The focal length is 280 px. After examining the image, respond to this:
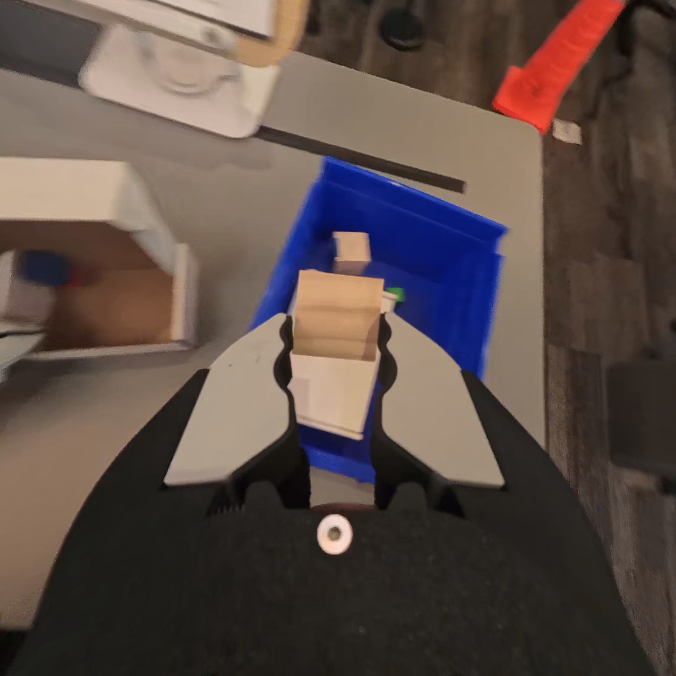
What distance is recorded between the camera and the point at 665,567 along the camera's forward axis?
3.440ft

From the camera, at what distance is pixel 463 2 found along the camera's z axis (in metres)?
1.58

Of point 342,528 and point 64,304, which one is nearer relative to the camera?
point 342,528

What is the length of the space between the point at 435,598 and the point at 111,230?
11.81 inches

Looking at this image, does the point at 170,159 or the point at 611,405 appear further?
the point at 611,405

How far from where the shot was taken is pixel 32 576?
26.0 cm

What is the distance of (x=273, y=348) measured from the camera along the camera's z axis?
10.1 cm

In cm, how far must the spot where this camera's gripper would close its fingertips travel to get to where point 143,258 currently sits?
27.4

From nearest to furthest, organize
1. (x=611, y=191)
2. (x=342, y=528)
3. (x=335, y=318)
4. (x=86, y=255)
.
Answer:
(x=342, y=528) < (x=335, y=318) < (x=86, y=255) < (x=611, y=191)

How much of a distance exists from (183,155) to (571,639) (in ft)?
1.65

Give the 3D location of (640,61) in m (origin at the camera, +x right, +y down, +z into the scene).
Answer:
(1.832, -1.673, 1.715)

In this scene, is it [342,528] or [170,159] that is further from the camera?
[170,159]

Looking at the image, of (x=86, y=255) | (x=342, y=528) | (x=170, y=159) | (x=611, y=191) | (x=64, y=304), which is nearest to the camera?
(x=342, y=528)

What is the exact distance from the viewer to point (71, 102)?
368 millimetres

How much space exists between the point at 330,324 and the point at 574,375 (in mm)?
1440

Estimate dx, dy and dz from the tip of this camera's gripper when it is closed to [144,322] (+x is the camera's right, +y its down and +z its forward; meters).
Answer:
(-0.220, -0.008, 0.180)

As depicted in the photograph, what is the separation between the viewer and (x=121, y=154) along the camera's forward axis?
36.4 centimetres

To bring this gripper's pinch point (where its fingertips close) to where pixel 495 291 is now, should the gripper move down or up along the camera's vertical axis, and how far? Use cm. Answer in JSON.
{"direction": "up", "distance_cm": 3.7}

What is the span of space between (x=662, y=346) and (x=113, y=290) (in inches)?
77.27

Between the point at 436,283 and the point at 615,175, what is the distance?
6.085ft

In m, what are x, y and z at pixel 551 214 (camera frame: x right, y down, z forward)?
(1.013, -0.584, 1.346)

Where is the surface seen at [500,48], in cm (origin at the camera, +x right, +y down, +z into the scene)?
(88.1, -157.2, 153.8)

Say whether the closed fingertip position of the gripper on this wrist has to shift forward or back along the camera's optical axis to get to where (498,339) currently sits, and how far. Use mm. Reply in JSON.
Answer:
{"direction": "forward", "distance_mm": 249}

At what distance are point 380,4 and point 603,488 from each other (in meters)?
2.46

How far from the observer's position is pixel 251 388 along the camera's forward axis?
0.276ft

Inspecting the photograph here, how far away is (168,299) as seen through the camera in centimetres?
33.3

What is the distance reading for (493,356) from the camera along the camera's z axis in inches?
15.17
